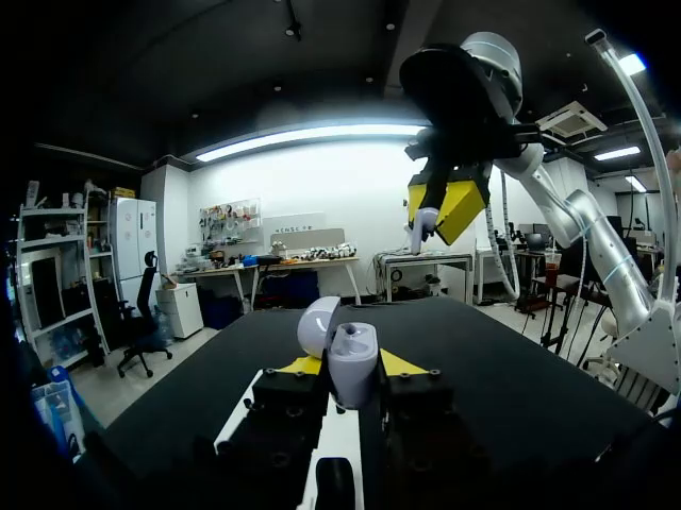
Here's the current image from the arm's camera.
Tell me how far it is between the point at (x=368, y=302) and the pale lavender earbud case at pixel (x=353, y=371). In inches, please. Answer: 122.8 inches
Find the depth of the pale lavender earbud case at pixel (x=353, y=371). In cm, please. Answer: 8.7 centimeters
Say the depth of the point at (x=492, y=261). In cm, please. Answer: 307.0 centimeters
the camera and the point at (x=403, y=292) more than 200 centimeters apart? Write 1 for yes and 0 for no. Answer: 1
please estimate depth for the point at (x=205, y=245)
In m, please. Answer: 3.013 meters
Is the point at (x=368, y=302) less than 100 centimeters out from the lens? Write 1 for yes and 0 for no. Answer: 0
